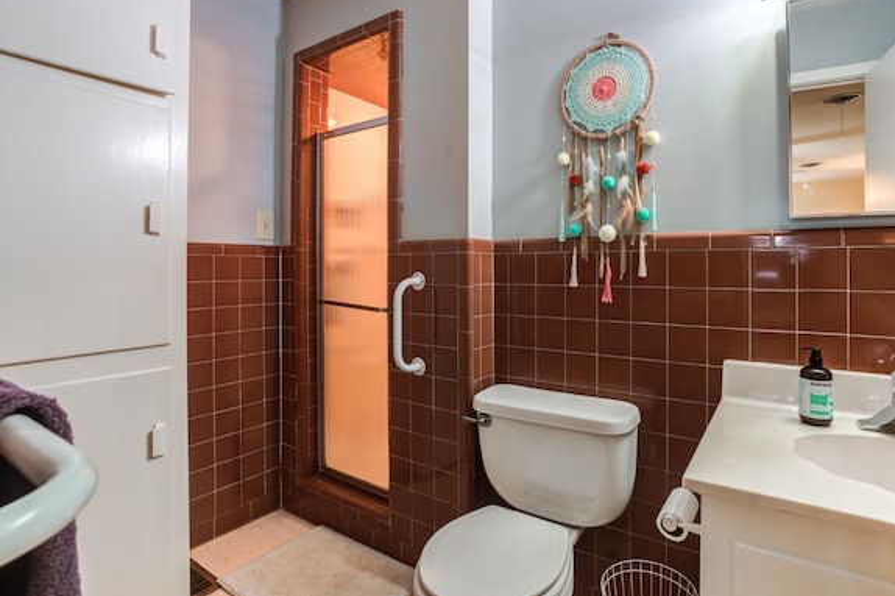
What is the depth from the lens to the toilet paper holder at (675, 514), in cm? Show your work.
Edges: (679, 486), (679, 542)
Physical span parallel to the image plane ≈ 10.1 cm
Span in pixels = 542 − 486 = 56 px
Focal length ≈ 440 px
Depth = focal length × physical span ÷ span in pixels = 440 × 10.1 ÷ 56 = 79.4 cm
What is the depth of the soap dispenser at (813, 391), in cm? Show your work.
Edges: (816, 347), (815, 425)
Physical span parallel to the image plane ≈ 18.0 cm
Span in pixels = √((816 − 815)² + (425 − 347)²) = 78 px
Depth = focal length × physical span ÷ span in pixels = 440 × 18.0 ÷ 78 = 101.5 cm
